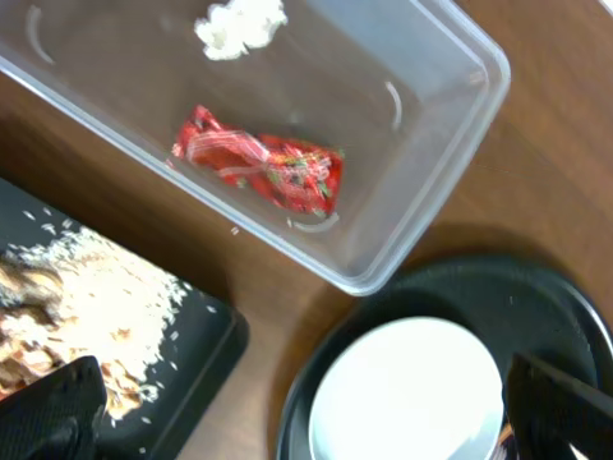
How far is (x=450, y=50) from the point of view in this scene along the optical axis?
284mm

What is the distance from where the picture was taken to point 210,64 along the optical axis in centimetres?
32.5

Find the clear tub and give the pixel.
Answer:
(434, 179)

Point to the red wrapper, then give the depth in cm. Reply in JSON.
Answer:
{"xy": [262, 166], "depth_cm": 33.1}

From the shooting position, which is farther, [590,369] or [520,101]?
[590,369]

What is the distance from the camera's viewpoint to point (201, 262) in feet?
1.11

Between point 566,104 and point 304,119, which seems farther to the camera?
point 566,104

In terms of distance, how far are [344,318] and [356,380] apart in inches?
2.36

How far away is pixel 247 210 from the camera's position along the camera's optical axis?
343 mm

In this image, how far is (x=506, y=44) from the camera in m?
0.38

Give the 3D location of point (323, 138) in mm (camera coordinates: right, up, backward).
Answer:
(14, 77, -350)

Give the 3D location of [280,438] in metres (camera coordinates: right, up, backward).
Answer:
(-0.022, -0.178, -0.351)

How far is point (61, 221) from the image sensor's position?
1.019 ft

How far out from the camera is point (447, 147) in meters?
0.28

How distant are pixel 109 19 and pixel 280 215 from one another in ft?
0.64

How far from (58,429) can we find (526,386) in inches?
3.74

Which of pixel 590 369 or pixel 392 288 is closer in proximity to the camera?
pixel 392 288

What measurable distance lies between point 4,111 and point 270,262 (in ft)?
0.74

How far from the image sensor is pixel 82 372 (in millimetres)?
87
